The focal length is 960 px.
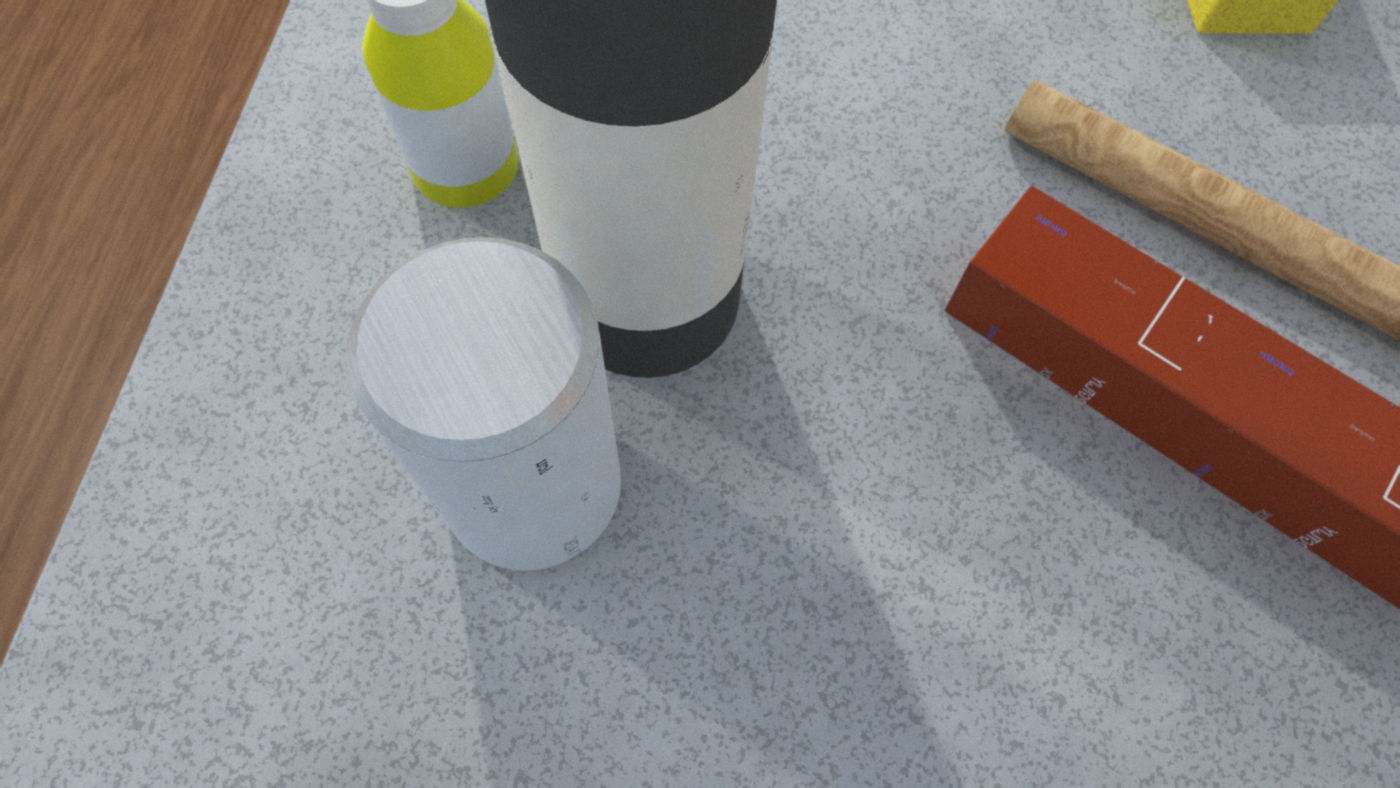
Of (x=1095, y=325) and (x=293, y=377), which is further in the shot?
(x=293, y=377)

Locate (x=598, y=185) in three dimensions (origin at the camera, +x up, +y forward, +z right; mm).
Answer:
(58, 268, -28)

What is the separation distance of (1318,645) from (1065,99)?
0.773 ft

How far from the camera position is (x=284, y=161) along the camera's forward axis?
0.42m

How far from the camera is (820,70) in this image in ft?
1.47

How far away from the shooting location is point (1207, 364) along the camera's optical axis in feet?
1.13

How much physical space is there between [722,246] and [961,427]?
0.420ft

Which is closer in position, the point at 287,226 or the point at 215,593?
the point at 215,593

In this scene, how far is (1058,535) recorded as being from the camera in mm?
358

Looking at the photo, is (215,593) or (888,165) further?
(888,165)

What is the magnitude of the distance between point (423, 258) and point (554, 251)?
2.67 inches

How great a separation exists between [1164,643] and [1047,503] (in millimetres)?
62

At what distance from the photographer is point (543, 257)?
0.26 m

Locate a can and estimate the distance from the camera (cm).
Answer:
(492, 397), 24.2 cm

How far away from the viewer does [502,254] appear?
25.9cm

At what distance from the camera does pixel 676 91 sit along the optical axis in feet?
0.77

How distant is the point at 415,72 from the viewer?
342 mm

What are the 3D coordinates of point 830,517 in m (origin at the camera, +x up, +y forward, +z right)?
(-0.046, 0.358, 0.049)
